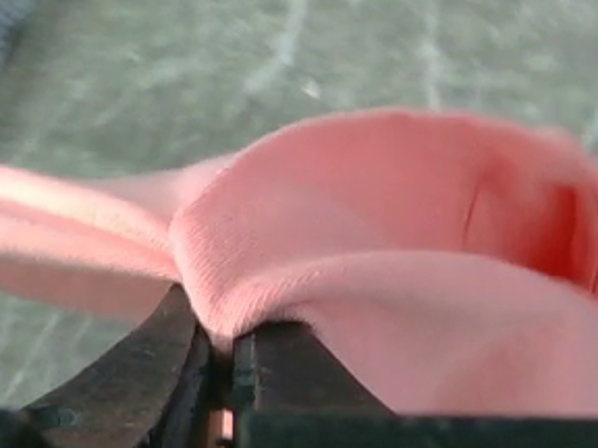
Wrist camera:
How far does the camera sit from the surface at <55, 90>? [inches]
about 27.8 in
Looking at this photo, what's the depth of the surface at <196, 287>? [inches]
about 4.7 in
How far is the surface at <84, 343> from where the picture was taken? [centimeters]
about 61.3 cm
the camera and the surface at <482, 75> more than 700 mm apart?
no
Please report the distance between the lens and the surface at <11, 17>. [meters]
about 0.732 m
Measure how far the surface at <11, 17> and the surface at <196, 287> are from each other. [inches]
about 27.3 in
